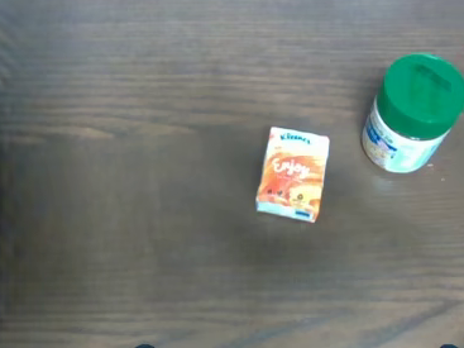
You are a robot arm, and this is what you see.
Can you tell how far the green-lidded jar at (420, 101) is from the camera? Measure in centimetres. 31.0 cm.
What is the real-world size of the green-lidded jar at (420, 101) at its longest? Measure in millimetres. 99 mm.
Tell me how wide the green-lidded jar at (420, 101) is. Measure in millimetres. 61 mm.
